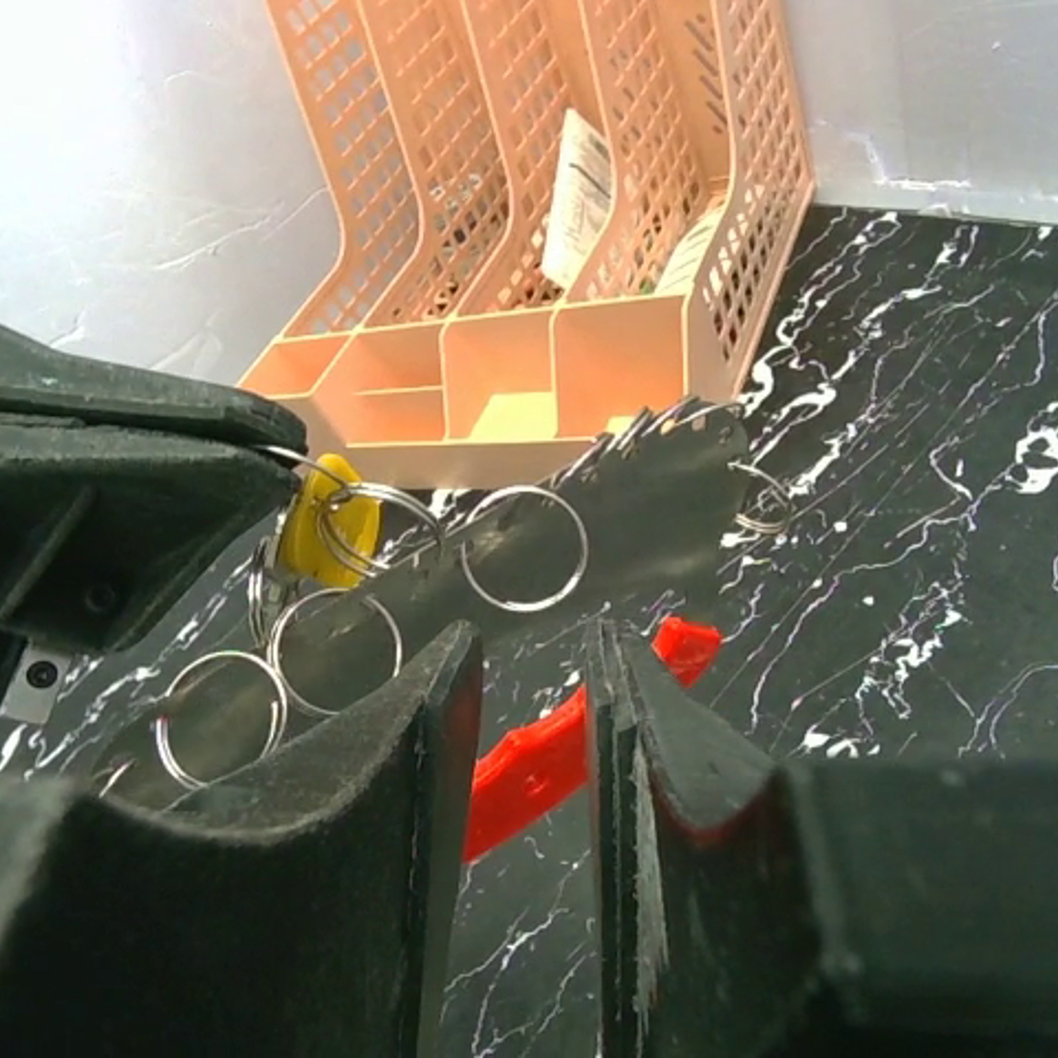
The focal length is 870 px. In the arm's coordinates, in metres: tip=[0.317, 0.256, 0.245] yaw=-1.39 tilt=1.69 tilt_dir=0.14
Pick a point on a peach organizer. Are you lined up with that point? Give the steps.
Peach organizer: pixel (437, 362)
Where the gripper would land, going straight down: (801, 1029)
Error right in the picture ≈ -0.138 m
Error up in the picture ≈ 0.383 m
Picture right, in the arm's axes = (cos(yaw), sin(yaw)) = (cos(-1.39), sin(-1.39)) = (0.180, -0.984)
Picture up, in the arm's axes = (-sin(yaw), cos(yaw)) = (0.984, 0.180)
Move = error right * picture right + error up * picture up = -0.138 * (0.180, -0.984) + 0.383 * (0.984, 0.180) = (0.352, 0.205) m
Target = tip + move = (0.317, 0.256) + (0.352, 0.205) = (0.669, 0.461) m
Length of the move = sqrt(0.352^2 + 0.205^2) = 0.407 m
Lined up (within 0.02 m)? 0.407 >= 0.02, so no
